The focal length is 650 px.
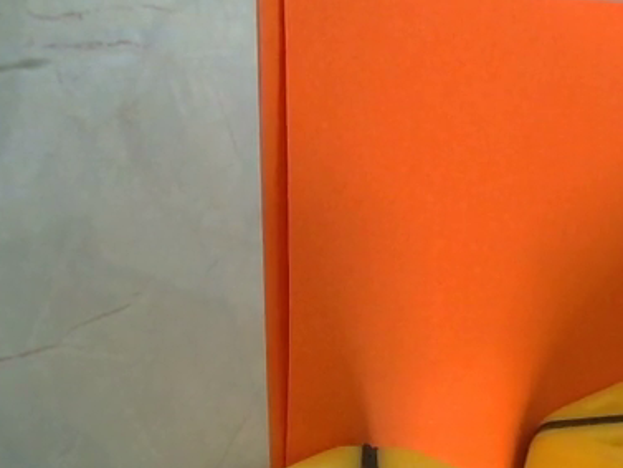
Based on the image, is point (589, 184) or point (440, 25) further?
point (589, 184)

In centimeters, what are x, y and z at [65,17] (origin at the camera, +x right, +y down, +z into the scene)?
(-2.2, -2.0, 6.1)

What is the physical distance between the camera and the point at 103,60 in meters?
0.063

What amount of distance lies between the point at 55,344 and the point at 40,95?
0.96 inches

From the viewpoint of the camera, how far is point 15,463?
0.219 ft

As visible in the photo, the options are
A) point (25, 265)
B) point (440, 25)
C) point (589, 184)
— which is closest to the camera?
point (25, 265)

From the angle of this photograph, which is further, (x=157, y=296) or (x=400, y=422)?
(x=400, y=422)

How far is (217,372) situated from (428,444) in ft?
0.133

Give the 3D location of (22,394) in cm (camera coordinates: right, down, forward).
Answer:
(-2.8, 1.6, 6.6)

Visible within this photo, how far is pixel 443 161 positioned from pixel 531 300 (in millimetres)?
32

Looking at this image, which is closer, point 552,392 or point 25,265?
point 25,265

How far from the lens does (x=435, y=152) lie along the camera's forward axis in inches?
3.47

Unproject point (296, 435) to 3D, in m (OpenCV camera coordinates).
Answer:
(-0.002, 0.027, 0.086)

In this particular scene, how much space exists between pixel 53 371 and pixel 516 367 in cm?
7.3

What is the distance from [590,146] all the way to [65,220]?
8.3 centimetres

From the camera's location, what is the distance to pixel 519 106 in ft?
0.312

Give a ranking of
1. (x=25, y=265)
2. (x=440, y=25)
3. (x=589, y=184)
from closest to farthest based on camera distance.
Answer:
(x=25, y=265) → (x=440, y=25) → (x=589, y=184)

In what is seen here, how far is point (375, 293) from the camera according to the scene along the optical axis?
8.8 cm

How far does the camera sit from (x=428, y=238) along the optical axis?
0.091m

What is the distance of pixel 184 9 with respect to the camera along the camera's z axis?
6.6 cm

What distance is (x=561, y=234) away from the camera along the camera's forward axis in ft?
0.349

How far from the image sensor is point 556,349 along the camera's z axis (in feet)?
0.368

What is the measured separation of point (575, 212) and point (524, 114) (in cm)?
2.2
